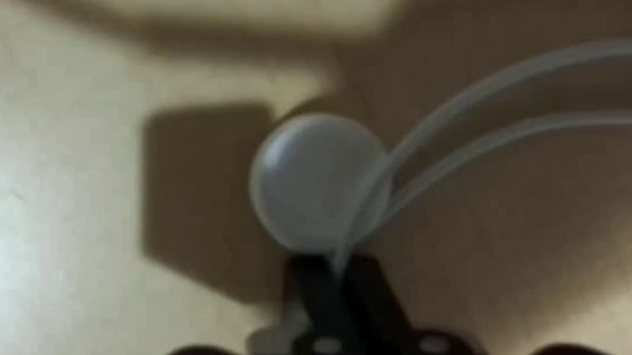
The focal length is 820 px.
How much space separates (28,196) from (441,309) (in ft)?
0.295

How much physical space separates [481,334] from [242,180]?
63 mm

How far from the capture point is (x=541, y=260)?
0.181 m

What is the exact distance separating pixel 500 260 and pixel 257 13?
7.3cm

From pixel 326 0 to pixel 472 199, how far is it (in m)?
0.051

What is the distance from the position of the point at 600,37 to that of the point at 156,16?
3.41 inches

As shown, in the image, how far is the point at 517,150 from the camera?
175 mm

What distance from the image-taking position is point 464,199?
0.175 m

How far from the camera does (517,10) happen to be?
0.168 metres

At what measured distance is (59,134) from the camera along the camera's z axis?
155 mm

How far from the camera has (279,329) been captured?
0.538ft

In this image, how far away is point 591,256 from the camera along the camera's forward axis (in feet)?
0.600

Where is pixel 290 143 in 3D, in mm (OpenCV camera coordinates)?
(-5, -7, 160)

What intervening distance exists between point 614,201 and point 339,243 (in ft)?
0.193

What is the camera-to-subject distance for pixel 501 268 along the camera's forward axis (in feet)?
0.589

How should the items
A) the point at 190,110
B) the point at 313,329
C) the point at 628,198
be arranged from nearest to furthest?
the point at 313,329 → the point at 190,110 → the point at 628,198

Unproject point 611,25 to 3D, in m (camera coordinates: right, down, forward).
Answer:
(0.056, -0.029, 0.172)

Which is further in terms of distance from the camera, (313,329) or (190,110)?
(190,110)

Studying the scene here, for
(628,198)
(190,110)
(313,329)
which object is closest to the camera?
(313,329)

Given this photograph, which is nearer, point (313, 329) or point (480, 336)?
point (313, 329)

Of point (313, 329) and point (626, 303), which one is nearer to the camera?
point (313, 329)

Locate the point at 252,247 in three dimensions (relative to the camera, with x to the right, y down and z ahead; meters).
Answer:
(-0.013, 0.014, 0.167)

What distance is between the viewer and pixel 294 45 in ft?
0.526
